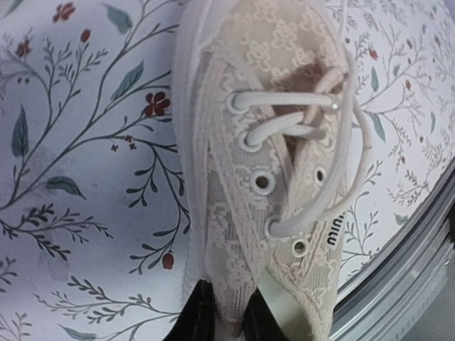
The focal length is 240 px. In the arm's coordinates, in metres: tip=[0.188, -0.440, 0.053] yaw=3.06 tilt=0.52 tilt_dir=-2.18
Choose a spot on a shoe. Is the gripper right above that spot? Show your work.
Shoe: pixel (269, 200)
Spot straight below the gripper: (226, 289)
Offset right in the picture ≈ 0.012 m
Offset up in the picture ≈ 0.040 m
Picture right, in the arm's axes = (cos(yaw), sin(yaw)) = (cos(3.06), sin(3.06)) = (-0.997, 0.082)
Picture up, in the arm's axes = (-sin(yaw), cos(yaw)) = (-0.082, -0.997)
Move = offset right × picture right + offset up × picture up = 0.012 × (-0.997, 0.082) + 0.040 × (-0.082, -0.997) = (-0.015, -0.039) m
Goal = tip + move = (0.188, -0.440) + (-0.015, -0.039) = (0.173, -0.479) m
Length of the move = √((-0.015)² + (-0.039)²) = 0.042 m
Lined up (within 0.02 m)? 0.042 ≥ 0.02, so no
